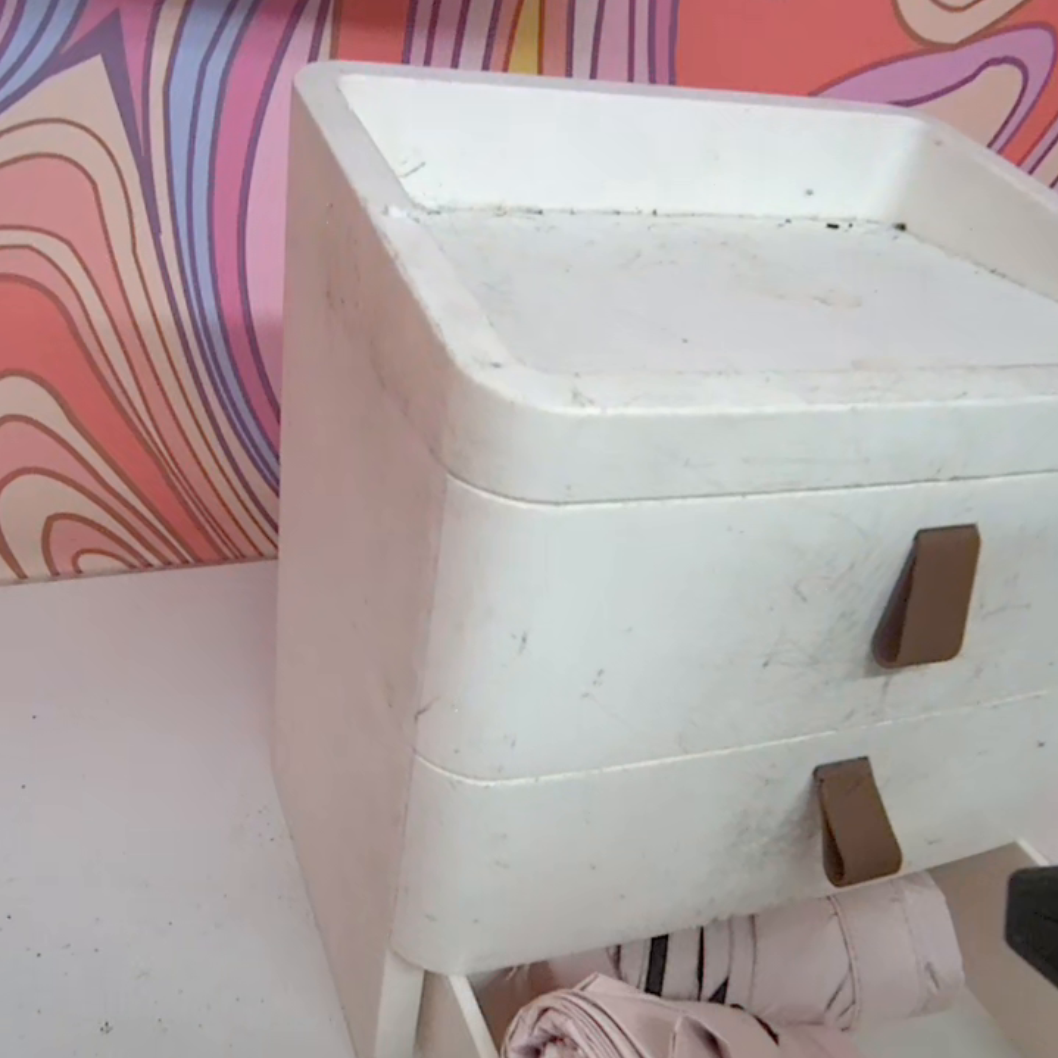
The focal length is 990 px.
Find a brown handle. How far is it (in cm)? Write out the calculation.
Location: (858, 829)
Edge pixels: (838, 761), (868, 880)
Size in pixels = √((868 - 838)² + (880 - 761)²) = 123 px
True size ≈ 3.5 cm
Depth = focal length · true size / size in pixels = 990 · 3.5 / 123 = 28.2 cm
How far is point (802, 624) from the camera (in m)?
0.250
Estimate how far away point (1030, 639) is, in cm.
28.8
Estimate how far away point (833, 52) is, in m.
0.616
